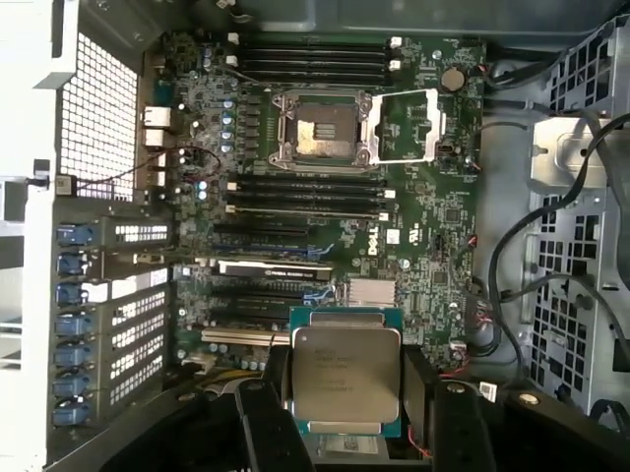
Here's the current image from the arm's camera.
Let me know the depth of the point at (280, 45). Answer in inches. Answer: Around 14 inches.
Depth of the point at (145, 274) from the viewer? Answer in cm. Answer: Around 33 centimeters.
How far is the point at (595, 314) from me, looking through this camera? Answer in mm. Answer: Around 281 millimeters.
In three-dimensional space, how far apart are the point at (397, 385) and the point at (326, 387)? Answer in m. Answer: Around 0.03 meters.
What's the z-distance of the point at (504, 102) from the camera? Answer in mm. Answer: Around 371 millimeters.
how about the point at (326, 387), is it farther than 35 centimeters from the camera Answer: No.
